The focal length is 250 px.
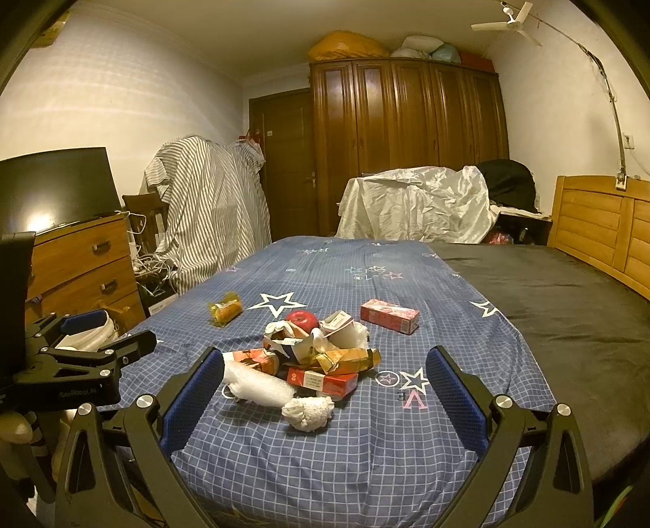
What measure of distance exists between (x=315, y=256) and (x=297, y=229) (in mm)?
1795

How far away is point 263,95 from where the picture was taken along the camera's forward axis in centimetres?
233.1

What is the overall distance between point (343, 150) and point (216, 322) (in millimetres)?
1953

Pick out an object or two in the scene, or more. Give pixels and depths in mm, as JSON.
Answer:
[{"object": "red box", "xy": [321, 381], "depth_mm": 321}, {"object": "tissue wad", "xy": [309, 412], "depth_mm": 270}, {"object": "pink box", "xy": [389, 316], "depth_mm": 508}, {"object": "yellow wrapper", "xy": [224, 311], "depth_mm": 535}]

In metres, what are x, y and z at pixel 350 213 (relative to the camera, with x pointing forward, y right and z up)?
(1.625, 0.175, 0.436)

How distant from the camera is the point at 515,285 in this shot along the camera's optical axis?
67.8 centimetres

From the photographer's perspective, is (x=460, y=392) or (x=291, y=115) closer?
(x=460, y=392)

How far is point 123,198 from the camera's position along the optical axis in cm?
108.2

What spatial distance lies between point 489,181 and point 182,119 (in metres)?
2.468

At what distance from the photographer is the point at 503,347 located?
0.391 meters

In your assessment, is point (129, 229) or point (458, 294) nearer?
point (458, 294)

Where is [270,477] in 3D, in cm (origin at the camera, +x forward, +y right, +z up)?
(20.1, -5.7, -21.2)

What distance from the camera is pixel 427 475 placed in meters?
0.191

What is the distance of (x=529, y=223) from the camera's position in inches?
47.10

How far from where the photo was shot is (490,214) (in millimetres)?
1309

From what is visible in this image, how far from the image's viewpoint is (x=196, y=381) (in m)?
0.088

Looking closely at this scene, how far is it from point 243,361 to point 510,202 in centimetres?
181.1

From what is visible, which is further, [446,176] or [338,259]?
[446,176]
